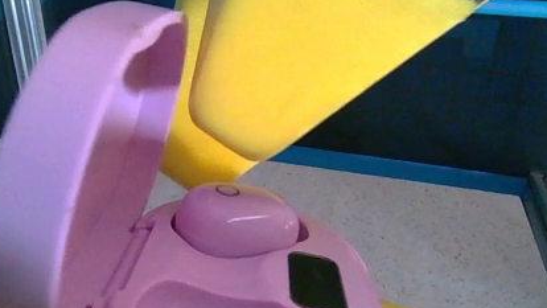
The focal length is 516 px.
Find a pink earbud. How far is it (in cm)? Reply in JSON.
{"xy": [234, 218], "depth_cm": 8.1}
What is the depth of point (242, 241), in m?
0.080
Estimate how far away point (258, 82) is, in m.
0.073
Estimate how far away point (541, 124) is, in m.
0.627
